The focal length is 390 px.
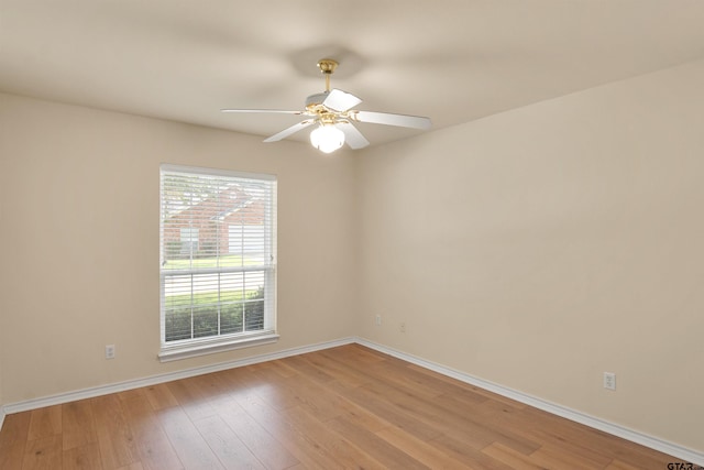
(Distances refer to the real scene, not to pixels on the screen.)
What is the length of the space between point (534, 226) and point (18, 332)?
13.9 ft

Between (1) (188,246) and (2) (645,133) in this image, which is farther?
(1) (188,246)

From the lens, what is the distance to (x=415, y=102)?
3.17 m

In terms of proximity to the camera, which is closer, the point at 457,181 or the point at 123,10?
the point at 123,10

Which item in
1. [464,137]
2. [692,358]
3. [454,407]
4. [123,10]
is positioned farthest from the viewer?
[464,137]

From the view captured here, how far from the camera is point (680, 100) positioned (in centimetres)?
248

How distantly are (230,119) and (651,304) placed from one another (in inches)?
144

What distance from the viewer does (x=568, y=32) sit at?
206 centimetres

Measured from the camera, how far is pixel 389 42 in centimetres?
218

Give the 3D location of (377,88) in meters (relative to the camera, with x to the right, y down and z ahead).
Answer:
(0.19, -1.09, 2.87)

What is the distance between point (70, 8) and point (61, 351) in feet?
8.76

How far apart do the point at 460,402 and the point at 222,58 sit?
125 inches

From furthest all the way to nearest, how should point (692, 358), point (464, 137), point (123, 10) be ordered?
1. point (464, 137)
2. point (692, 358)
3. point (123, 10)

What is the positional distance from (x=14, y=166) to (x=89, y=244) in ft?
2.58

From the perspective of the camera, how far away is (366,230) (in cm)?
492

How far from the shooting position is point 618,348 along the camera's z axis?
9.00 ft

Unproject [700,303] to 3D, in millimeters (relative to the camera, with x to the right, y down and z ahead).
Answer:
(2182, 427, 2418)

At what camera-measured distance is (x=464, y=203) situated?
12.4 ft

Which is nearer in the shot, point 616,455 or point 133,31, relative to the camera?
point 133,31

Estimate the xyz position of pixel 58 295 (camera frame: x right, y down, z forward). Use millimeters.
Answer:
(-2426, 501, 3193)

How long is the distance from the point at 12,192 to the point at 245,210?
6.32 feet

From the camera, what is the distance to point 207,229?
399cm

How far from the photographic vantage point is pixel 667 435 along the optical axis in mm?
2525
